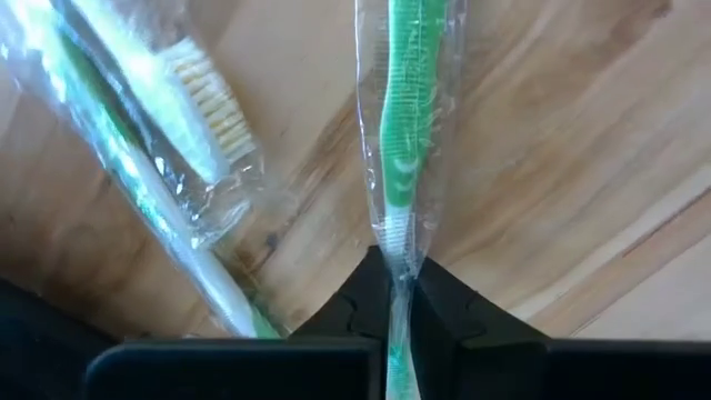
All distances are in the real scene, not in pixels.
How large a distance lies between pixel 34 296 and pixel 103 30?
0.091m

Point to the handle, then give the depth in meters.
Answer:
[396,240], 0.089 meters

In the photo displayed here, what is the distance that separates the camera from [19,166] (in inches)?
3.79

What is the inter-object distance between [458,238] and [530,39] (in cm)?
4.9

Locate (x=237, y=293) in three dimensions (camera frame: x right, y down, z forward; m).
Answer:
(-0.036, 0.027, 0.108)

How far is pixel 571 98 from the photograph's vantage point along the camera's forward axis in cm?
7.9

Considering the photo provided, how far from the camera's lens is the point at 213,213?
9.8cm

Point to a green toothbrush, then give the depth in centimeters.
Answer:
(406,100), 7.9 centimeters

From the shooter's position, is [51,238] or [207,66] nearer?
[207,66]

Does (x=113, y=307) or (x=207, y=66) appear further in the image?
(x=113, y=307)

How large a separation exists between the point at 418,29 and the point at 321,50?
2.1 centimetres

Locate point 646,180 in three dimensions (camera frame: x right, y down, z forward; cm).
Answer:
(6.9, -0.6, 8.5)

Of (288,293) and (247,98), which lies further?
(288,293)

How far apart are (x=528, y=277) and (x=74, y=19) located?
12.9cm

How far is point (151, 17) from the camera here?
79 millimetres

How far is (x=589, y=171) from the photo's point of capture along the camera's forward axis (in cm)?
8.6

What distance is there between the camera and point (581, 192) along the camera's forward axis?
88mm

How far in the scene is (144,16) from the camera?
7.9cm

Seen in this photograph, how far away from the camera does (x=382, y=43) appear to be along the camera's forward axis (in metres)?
0.075
